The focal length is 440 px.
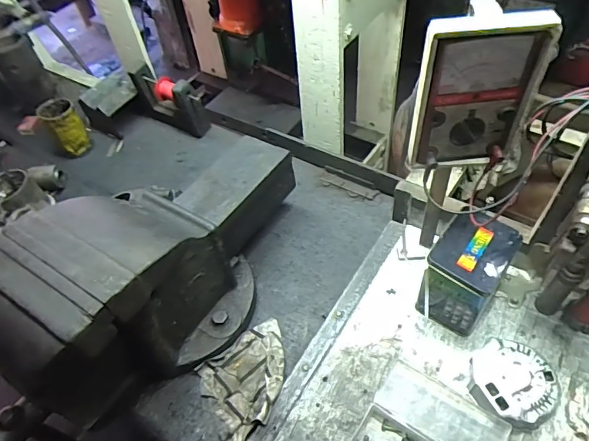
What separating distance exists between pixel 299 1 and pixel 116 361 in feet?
2.328

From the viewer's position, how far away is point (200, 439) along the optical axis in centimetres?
62.0

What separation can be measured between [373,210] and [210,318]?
0.384 metres

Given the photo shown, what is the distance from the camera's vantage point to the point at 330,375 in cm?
63.7

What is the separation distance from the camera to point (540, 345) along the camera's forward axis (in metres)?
0.629

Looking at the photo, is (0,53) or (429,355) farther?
(0,53)

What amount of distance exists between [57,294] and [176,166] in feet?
1.811

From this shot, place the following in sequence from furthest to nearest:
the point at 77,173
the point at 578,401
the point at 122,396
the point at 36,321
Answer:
the point at 77,173 → the point at 122,396 → the point at 578,401 → the point at 36,321

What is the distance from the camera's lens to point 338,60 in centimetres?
87.3

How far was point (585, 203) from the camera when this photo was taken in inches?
18.16

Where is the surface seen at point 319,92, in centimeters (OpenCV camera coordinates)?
(5.5, -27.8, 96.0)

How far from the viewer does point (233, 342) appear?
2.303 ft

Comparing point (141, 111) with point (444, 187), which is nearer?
point (444, 187)

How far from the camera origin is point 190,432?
24.59 inches

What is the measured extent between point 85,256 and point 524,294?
25.13 inches

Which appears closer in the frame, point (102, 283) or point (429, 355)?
point (102, 283)

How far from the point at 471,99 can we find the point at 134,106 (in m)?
0.831

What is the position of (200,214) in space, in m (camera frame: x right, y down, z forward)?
(-0.147, -0.009, 0.688)

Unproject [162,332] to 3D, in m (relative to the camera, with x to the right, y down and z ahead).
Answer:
(-0.190, 0.161, 0.625)

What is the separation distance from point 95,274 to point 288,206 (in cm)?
45.2

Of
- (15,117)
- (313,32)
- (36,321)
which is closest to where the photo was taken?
(36,321)

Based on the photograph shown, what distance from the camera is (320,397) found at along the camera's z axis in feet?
2.027

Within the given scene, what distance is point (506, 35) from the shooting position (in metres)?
0.423
